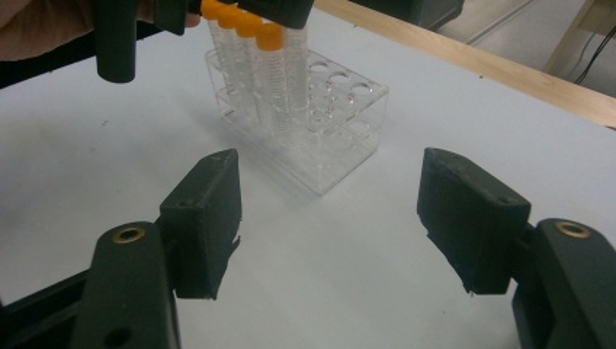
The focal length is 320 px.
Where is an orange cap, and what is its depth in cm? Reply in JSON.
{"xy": [270, 31], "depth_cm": 21.4}
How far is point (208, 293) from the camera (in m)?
0.075
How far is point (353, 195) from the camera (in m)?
0.275
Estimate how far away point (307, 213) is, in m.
0.264
